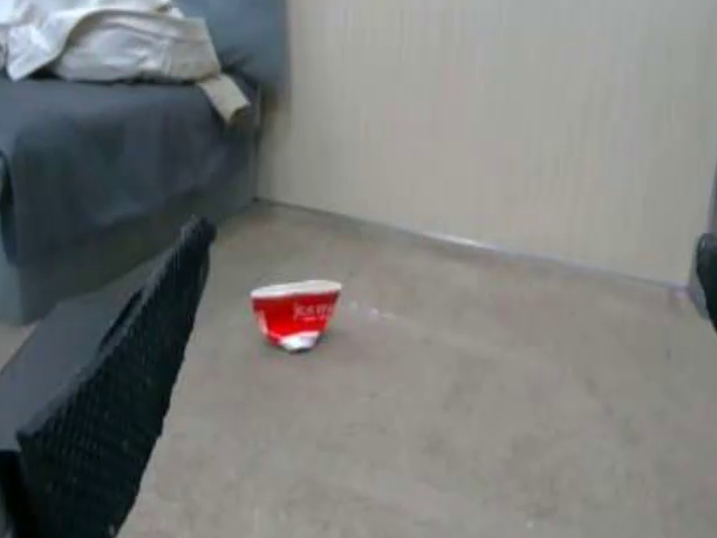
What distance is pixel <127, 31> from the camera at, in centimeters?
124.1 centimeters

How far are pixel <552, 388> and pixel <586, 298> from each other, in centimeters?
37.0 centimeters

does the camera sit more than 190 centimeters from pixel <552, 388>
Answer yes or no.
no

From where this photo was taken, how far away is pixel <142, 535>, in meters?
0.683 meters

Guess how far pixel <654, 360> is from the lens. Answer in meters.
1.033 meters

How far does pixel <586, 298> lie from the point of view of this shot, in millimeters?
1253 millimeters

